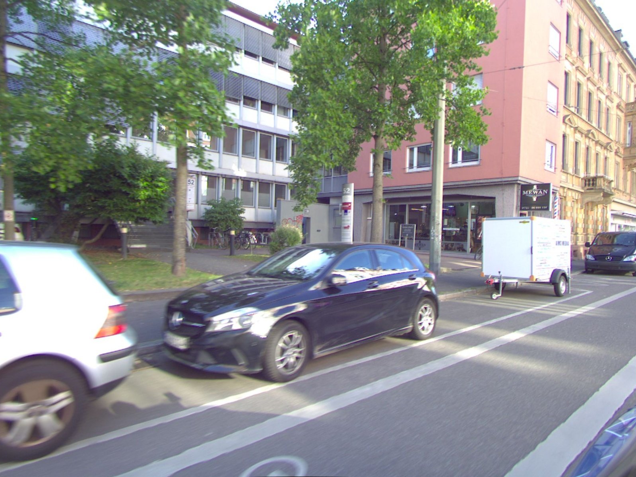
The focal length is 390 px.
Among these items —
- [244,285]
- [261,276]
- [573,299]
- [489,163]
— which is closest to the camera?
[244,285]

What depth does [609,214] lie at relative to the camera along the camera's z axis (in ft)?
104

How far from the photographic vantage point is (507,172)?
19.4 m

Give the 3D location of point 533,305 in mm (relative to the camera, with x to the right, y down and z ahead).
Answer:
(4839, 1460, 9127)

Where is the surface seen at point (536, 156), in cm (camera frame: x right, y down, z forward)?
(1084, -396, 2009)

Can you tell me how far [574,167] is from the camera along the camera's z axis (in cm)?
2502

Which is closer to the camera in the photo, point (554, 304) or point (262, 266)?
point (262, 266)

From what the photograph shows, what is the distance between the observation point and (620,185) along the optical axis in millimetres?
32632

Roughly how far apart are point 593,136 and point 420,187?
45.5 feet

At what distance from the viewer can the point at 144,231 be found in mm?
18261

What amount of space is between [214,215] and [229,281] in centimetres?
1844

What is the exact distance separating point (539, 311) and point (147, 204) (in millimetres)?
12219

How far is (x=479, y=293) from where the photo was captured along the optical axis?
10889mm

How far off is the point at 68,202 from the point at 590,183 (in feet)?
97.3

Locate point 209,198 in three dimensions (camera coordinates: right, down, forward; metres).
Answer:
(-6.52, -2.28, 23.38)

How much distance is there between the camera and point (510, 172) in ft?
63.4

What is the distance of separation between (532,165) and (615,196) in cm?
1251

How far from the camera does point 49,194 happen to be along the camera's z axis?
14121mm

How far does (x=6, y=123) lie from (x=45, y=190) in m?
5.67

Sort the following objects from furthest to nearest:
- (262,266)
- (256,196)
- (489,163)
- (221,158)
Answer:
1. (256,196)
2. (221,158)
3. (489,163)
4. (262,266)

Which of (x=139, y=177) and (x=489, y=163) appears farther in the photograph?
(x=489, y=163)

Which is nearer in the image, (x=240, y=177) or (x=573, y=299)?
(x=573, y=299)

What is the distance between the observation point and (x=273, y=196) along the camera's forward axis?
28.3m
